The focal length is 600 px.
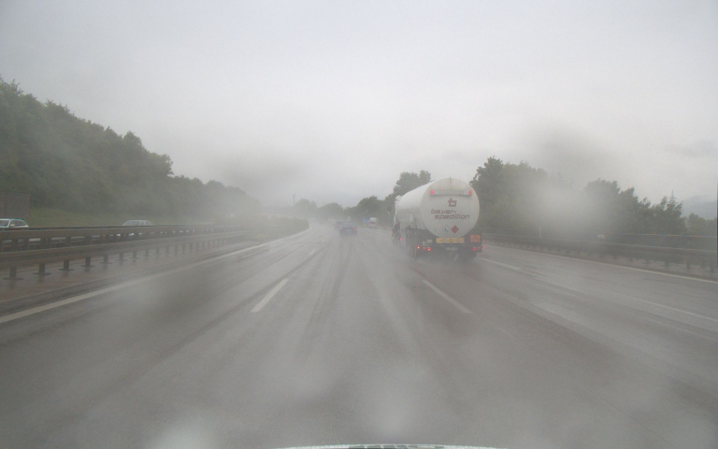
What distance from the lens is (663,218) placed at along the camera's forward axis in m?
54.5

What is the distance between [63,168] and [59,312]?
7675cm

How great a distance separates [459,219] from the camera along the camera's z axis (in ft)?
76.3

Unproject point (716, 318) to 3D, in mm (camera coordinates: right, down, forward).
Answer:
(5961, 1578, 10244)

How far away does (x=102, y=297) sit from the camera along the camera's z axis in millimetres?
12842

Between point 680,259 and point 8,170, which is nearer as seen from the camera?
point 680,259

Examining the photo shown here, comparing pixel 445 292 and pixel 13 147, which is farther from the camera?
pixel 13 147

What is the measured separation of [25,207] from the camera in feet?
184

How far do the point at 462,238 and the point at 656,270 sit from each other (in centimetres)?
679

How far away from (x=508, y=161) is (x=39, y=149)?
220 feet

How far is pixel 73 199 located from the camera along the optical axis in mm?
77472

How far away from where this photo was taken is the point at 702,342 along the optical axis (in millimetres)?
8154

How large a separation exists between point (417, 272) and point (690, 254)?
9.34 m

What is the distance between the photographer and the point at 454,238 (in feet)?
76.5

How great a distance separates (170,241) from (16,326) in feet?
53.5

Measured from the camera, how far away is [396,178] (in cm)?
2334

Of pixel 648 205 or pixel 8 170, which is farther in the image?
pixel 8 170

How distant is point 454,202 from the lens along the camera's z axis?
23.2 meters

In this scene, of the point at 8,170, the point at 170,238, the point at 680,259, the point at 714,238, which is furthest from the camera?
the point at 8,170

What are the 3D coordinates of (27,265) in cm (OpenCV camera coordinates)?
(-727, 91, 1302)

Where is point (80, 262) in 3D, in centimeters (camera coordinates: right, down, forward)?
(-751, 104, 1592)

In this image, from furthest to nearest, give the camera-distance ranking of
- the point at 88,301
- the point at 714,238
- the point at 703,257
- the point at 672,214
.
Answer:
the point at 672,214 > the point at 714,238 > the point at 703,257 > the point at 88,301

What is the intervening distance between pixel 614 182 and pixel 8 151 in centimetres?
6682
